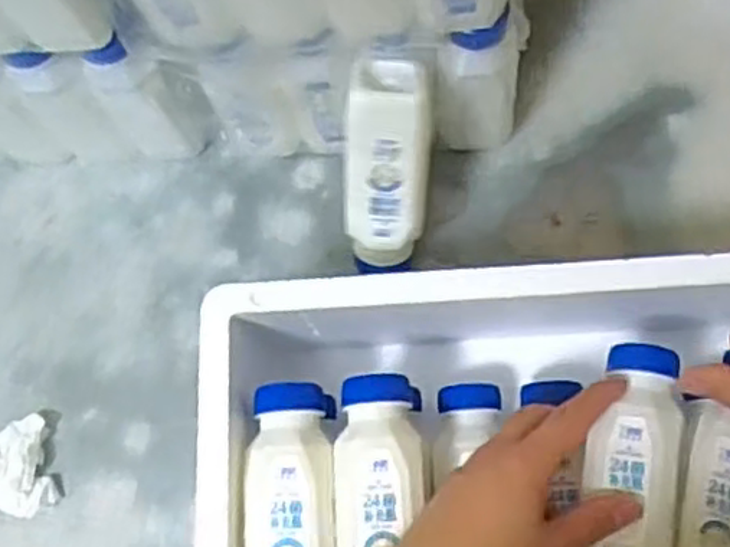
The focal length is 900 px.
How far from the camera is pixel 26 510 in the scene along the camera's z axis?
610mm

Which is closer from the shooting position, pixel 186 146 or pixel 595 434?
pixel 595 434

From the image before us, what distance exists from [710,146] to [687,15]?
0.338 feet

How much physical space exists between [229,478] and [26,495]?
20.2 cm

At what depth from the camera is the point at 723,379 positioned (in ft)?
1.418

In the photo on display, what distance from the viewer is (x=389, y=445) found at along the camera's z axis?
49.2cm

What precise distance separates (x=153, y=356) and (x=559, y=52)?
36.9cm

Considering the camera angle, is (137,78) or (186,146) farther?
(186,146)

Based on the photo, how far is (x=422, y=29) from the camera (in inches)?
19.48

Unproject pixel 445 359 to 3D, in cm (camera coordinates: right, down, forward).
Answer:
(5.3, 5.7, 59.6)

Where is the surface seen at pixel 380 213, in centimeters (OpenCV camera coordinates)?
(1.0, -3.7, 56.0)

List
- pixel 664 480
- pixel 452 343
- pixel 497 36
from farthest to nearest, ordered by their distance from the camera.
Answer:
pixel 452 343
pixel 497 36
pixel 664 480

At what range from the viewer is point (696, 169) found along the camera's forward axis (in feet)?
2.081

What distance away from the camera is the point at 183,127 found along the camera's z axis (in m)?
0.630

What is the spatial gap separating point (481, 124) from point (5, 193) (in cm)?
35.1

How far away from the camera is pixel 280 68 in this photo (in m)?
0.555

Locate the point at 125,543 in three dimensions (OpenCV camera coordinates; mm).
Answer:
(-157, 178, 603)

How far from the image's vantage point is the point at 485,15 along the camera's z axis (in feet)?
1.611

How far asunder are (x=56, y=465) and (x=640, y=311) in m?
0.398

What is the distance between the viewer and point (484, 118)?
22.93 inches

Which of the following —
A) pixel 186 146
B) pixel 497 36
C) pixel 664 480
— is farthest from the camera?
pixel 186 146

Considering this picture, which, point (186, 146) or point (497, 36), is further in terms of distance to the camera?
point (186, 146)

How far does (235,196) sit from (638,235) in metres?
0.291
